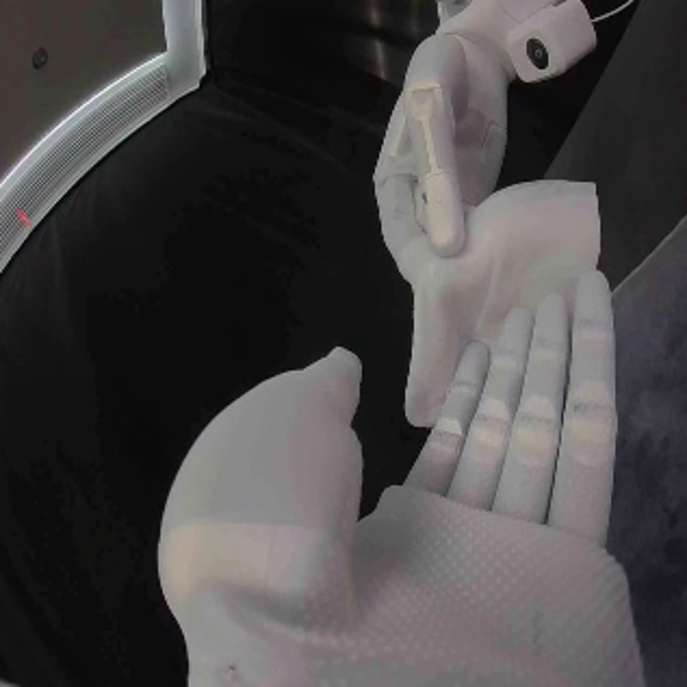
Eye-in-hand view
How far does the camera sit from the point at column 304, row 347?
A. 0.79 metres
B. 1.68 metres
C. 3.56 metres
A

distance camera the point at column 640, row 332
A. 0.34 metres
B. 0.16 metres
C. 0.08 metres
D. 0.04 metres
B

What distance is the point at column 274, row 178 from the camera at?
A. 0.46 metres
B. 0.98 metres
B

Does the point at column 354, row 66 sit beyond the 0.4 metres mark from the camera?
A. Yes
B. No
A

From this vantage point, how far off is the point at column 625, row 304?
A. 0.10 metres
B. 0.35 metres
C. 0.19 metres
C

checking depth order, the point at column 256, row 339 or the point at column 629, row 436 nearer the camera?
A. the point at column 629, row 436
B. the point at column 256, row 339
A

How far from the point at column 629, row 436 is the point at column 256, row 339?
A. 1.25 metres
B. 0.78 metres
B

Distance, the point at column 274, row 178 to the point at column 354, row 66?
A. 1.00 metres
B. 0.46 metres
B

